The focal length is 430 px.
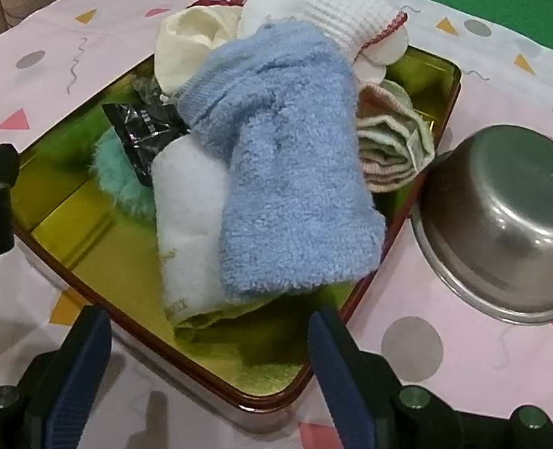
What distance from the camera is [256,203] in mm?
143

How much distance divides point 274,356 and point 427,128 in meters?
0.119

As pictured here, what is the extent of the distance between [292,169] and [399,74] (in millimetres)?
172

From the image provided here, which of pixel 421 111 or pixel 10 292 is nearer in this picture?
pixel 10 292

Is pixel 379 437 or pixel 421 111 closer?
pixel 379 437

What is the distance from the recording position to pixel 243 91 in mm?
155

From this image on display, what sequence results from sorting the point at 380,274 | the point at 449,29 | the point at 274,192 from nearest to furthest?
the point at 274,192 < the point at 380,274 < the point at 449,29

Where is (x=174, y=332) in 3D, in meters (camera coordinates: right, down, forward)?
(-0.045, 0.050, 0.185)

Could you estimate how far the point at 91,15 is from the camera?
0.390 meters

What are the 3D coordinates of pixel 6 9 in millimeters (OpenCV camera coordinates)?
(-360, -295, 436)

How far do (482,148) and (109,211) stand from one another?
20.9cm

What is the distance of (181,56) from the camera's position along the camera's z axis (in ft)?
0.606

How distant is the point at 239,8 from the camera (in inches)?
7.83

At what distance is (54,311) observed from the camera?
7.39 inches

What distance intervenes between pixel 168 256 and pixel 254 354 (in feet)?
0.188

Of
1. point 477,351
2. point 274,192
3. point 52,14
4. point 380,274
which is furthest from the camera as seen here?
point 52,14

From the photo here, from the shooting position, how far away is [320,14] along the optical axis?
18.7 centimetres

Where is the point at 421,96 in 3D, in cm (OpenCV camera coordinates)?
(10.3, -8.6, 27.3)

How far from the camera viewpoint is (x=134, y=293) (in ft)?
0.642

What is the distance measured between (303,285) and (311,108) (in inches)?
2.47

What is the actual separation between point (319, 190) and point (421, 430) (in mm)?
85

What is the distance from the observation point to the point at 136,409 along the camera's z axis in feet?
0.529

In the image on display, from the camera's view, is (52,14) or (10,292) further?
(52,14)
